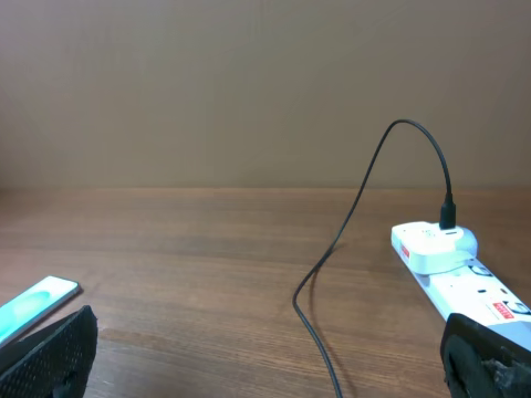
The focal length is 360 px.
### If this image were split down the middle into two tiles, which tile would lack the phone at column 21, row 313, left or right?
right

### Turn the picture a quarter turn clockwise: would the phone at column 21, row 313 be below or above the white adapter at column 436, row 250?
above

